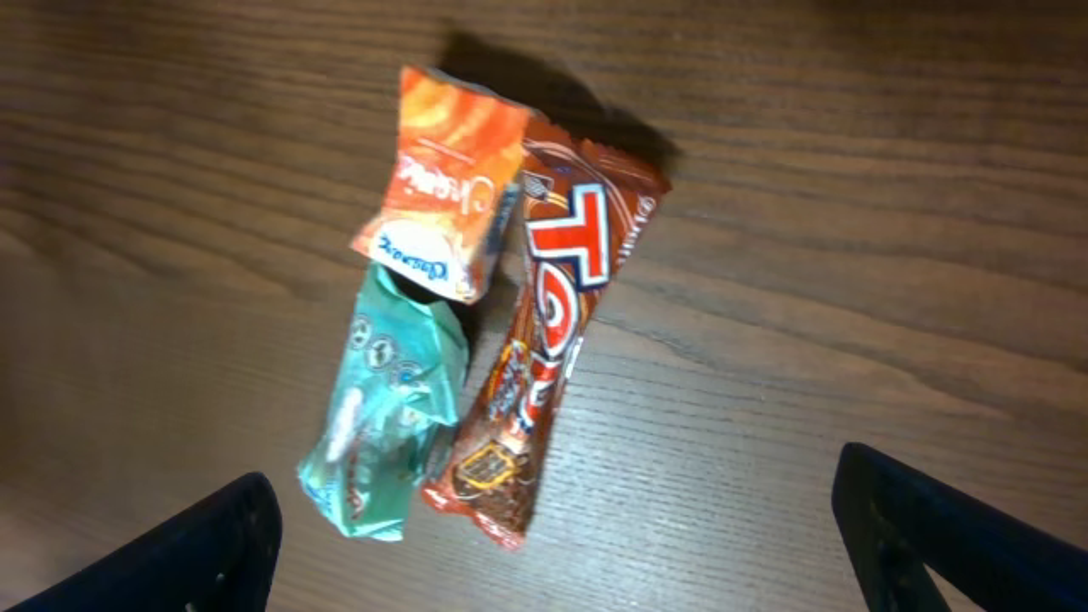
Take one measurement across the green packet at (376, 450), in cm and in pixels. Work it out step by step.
Real size: about 9.6 cm
Edges: (347, 534), (427, 304)
Size in pixels = sqrt((427 - 347)^2 + (534 - 304)^2) = 244 px
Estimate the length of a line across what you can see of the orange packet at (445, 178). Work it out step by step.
Real size: about 7.1 cm
Edges: (416, 281), (473, 85)
Size in pixels = sqrt((473 - 416)^2 + (281 - 85)^2) = 204 px
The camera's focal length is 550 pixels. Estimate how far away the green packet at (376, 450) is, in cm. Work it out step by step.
Depth = focal length * real size / size in pixels = 550 * 9.6 / 244 = 21.6 cm
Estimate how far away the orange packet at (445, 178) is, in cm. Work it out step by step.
Depth = focal length * real size / size in pixels = 550 * 7.1 / 204 = 19.1 cm
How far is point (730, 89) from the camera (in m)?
0.188
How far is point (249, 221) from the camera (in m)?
0.252
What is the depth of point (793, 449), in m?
0.213
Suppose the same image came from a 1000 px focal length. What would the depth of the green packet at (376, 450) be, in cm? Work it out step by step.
Depth = focal length * real size / size in pixels = 1000 * 9.6 / 244 = 39.3 cm
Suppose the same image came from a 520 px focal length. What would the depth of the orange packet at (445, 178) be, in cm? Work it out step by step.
Depth = focal length * real size / size in pixels = 520 * 7.1 / 204 = 18.1 cm
